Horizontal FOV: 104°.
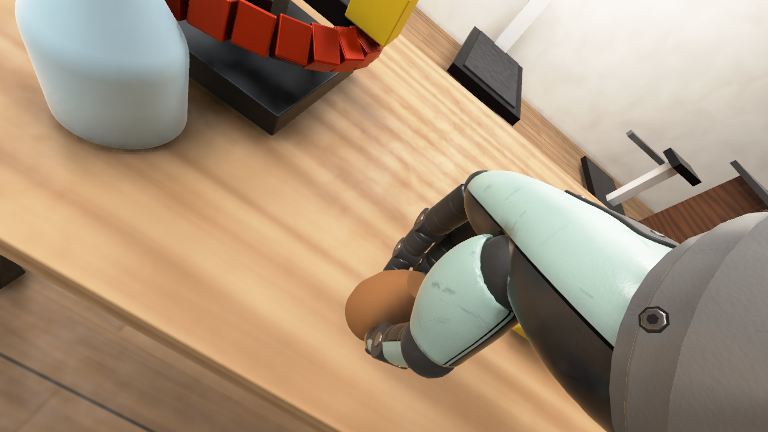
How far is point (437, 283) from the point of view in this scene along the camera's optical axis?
0.10 m

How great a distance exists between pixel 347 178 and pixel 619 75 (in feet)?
13.36

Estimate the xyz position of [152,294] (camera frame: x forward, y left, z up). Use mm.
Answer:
(207, 159, -54)

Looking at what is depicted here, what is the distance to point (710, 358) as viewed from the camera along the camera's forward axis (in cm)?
3.4

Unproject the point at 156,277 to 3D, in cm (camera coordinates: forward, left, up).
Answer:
(21.3, 16.1, -4.4)

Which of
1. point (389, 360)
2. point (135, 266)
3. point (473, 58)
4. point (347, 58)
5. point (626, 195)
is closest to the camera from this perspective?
point (389, 360)

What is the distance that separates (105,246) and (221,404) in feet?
2.62

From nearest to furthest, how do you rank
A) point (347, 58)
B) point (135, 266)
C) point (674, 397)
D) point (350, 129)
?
point (674, 397), point (135, 266), point (347, 58), point (350, 129)

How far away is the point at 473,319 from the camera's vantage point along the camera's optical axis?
0.09 m

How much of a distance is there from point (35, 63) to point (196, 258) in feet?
0.52

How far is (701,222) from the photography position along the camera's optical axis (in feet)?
7.20

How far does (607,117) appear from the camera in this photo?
11.403ft

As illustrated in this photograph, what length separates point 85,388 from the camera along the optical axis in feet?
2.28

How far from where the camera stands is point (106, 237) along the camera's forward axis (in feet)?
0.69

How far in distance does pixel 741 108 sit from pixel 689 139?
1.450 ft

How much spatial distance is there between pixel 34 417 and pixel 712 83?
4958 millimetres

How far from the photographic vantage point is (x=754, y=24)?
2.64m

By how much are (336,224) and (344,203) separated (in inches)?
1.23

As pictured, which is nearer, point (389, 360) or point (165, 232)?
point (389, 360)

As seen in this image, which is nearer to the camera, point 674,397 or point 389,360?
point 674,397

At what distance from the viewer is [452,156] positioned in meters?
0.51

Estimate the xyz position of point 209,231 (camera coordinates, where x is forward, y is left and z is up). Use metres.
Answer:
(0.247, 0.144, -0.013)

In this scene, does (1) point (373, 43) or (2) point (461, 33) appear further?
(2) point (461, 33)
